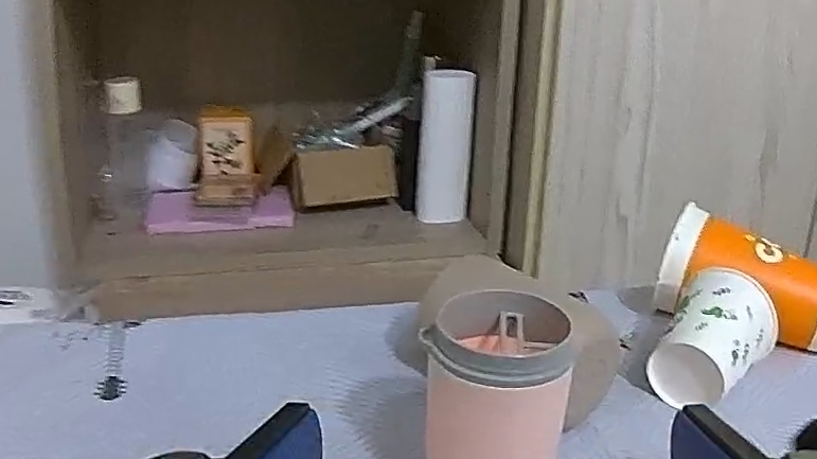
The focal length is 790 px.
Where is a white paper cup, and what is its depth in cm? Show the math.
Location: (728, 318)
Edges: (678, 310), (743, 375)
Apparent span = √((743 − 678)² + (375 − 310)²) = 92 px
Actual span ≈ 5.7 cm
Distance from the camera = focal length × actual span ÷ apparent span = 790 × 5.7 ÷ 92 = 48.9 cm
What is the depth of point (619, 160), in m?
0.839
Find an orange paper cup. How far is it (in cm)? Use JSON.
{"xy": [810, 299], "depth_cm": 52.6}
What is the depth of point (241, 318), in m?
0.531
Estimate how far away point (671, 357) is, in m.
0.469
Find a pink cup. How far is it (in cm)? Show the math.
Location: (504, 351)
Edges: (427, 419), (564, 417)
Apparent span = √((564 − 427)² + (419 − 417)²) = 137 px
Actual span ≈ 5.9 cm
Distance from the camera = focal length × actual span ÷ apparent span = 790 × 5.9 ÷ 137 = 34.0 cm
